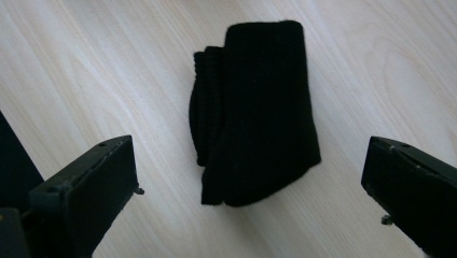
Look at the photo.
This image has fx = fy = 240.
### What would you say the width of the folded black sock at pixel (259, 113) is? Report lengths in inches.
3.0 inches

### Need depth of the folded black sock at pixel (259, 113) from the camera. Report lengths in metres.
0.121 metres

